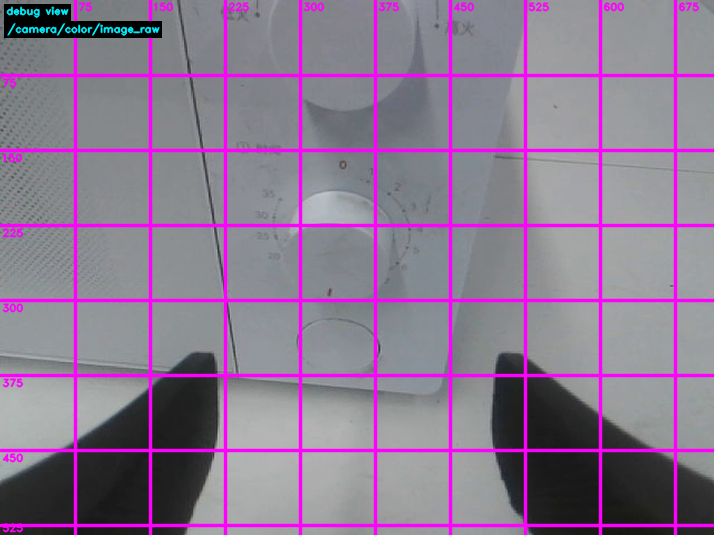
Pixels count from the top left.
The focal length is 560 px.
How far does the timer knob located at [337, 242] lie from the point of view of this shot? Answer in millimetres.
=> 181
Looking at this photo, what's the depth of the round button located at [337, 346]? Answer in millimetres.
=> 238
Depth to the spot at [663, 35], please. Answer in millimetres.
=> 714
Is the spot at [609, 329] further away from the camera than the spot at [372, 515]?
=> Yep
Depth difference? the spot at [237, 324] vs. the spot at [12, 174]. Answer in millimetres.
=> 38
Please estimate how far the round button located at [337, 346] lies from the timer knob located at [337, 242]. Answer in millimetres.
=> 73
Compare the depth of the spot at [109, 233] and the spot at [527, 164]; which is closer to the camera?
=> spot at [109, 233]
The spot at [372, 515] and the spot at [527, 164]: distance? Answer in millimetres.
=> 314
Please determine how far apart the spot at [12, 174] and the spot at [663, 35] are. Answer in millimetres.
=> 765
